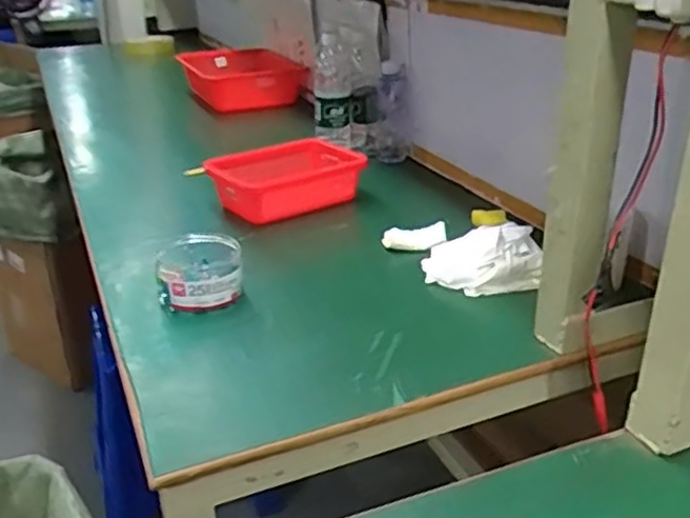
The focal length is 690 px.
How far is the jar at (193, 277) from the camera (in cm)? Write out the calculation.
Edges: (155, 273), (243, 273)
True size ~ 10.2 cm
Size in pixels = 243 - 155 = 88 px
Distance from the camera = focal length * true size / size in pixels = 690 * 10.2 / 88 = 80.0 cm
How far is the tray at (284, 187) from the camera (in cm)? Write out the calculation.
Edges: (217, 195), (367, 164)
True size ~ 23.8 cm
Size in pixels = sqrt((367 - 217)**2 + (195 - 164)**2) = 153 px
Distance from the camera = focal length * true size / size in pixels = 690 * 23.8 / 153 = 107.3 cm
